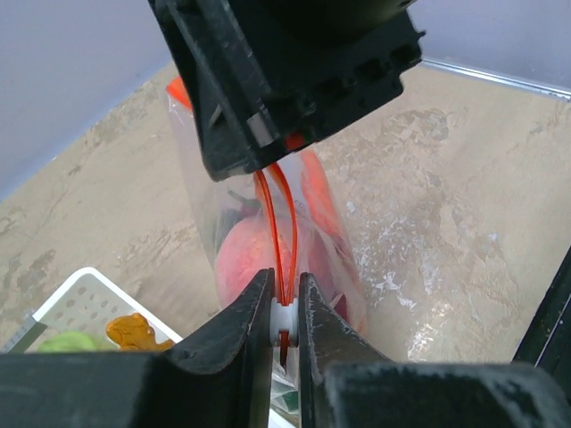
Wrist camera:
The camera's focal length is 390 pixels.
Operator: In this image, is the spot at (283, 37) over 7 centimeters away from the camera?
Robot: yes
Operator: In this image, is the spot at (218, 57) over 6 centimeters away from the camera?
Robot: yes
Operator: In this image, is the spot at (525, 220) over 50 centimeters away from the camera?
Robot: no
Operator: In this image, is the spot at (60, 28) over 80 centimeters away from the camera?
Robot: no
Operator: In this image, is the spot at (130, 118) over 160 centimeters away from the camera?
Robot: no
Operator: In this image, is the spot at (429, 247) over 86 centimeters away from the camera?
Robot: no
